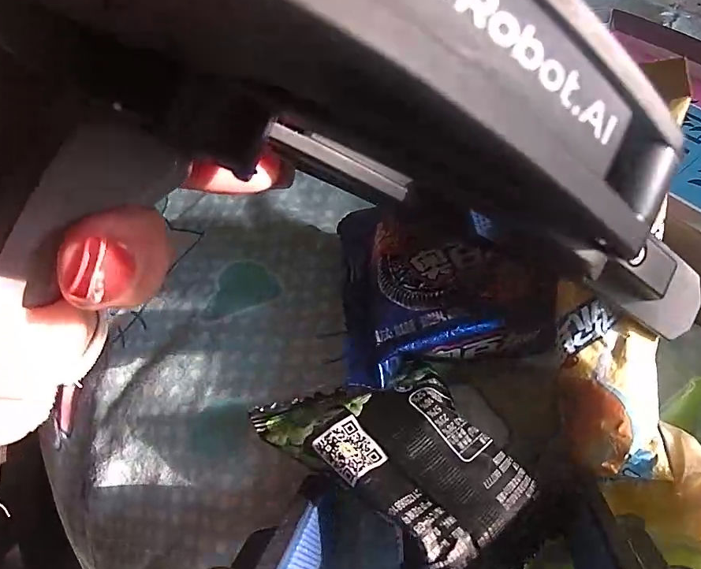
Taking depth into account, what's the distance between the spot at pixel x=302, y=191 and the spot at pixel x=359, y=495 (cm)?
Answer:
roughly 12.6 centimeters
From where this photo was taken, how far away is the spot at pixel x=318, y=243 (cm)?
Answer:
roughly 17.5 centimeters
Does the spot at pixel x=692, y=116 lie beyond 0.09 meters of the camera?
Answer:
yes
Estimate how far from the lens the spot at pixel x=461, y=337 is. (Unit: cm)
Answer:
roughly 12.0 centimeters
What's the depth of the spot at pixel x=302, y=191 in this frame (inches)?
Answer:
roughly 7.5 inches
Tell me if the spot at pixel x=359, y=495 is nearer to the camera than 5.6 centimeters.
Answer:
no
